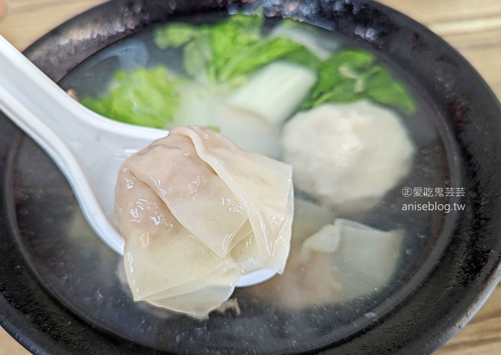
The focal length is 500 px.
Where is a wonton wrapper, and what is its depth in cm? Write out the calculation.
Location: (201, 218)
Endpoints: (134, 296), (260, 156)
Size in the image = √((260 - 134)² + (296 - 156)²) = 188 px
True size ≈ 5.4 cm
Distance = focal length × true size / size in the image = 500 × 5.4 / 188 = 14.4 cm
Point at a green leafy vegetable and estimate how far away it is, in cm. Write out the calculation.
Location: (231, 47)
Endpoints: (156, 41), (318, 59)
Size in the image = √((318 - 156)² + (59 - 41)²) = 163 px
True size ≈ 6.5 cm
Distance = focal length × true size / size in the image = 500 × 6.5 / 163 = 19.9 cm
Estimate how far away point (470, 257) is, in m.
0.142
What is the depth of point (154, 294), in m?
0.138
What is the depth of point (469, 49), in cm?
20.3
